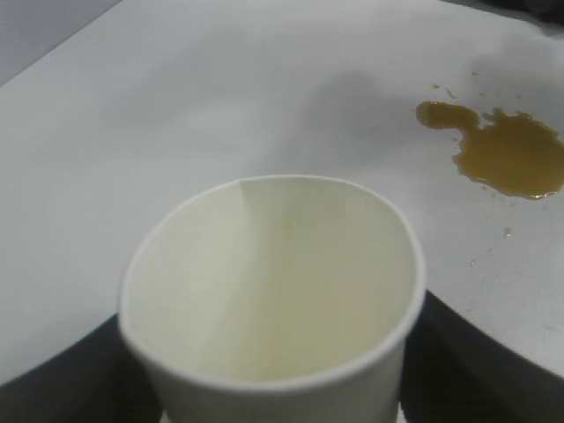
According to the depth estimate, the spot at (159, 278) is 110 mm from the camera.
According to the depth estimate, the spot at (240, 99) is 281 mm from the camera.
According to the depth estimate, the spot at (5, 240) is 223 mm from the camera.
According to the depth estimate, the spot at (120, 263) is 212 mm from the camera.
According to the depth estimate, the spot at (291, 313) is 147 mm from the camera.
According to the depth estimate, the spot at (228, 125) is 266 mm from the camera.
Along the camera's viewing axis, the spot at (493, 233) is 214 mm out.
